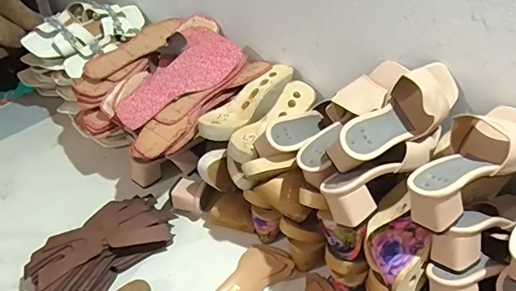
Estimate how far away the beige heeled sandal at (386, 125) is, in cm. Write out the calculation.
Edges: (339, 171), (450, 73)
True span ≈ 21.1 cm
Apparent span = √((450 - 339)² + (171 - 73)²) = 148 px
Focal length ≈ 420 px
Depth = focal length × true span / apparent span = 420 × 21.1 / 148 = 59.9 cm
